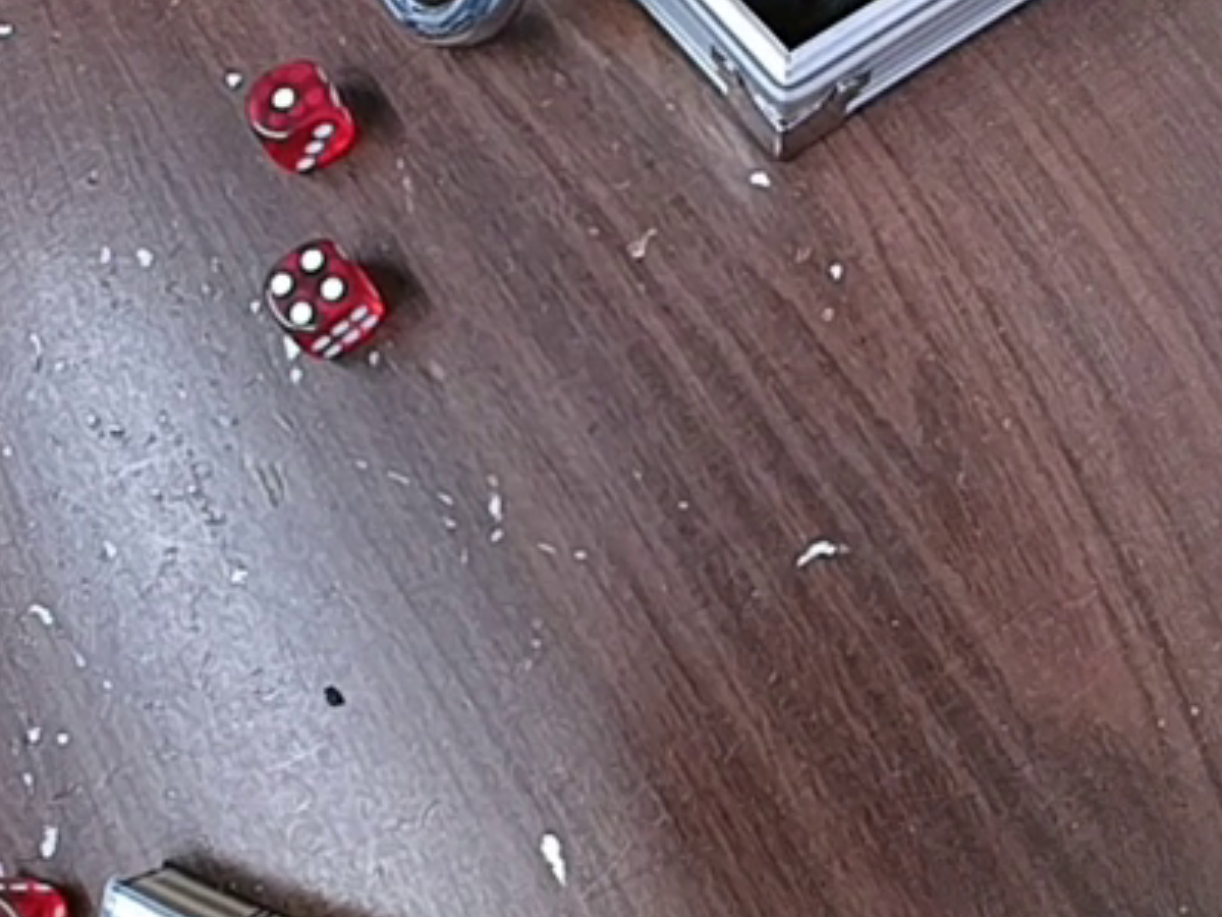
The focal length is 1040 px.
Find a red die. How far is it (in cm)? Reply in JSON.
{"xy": [322, 298], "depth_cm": 17.4}
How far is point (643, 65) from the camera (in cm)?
18.3
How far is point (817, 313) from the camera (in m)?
0.172
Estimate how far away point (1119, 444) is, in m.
0.159
